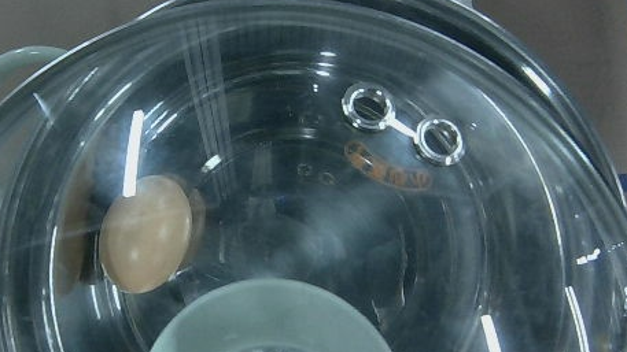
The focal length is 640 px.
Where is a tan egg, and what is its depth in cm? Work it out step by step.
Location: (147, 225)
Edges: (105, 271), (187, 200)
Size in pixels = sqrt((187 - 105)^2 + (271 - 200)^2) = 108 px
Real size: about 4.4 cm
Depth = focal length * real size / size in pixels = 640 * 4.4 / 108 = 26.1 cm
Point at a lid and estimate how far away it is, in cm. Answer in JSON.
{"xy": [159, 163], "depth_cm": 24.6}
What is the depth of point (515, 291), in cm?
22.8
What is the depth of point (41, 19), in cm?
38.0
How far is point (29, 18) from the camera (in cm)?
38.1
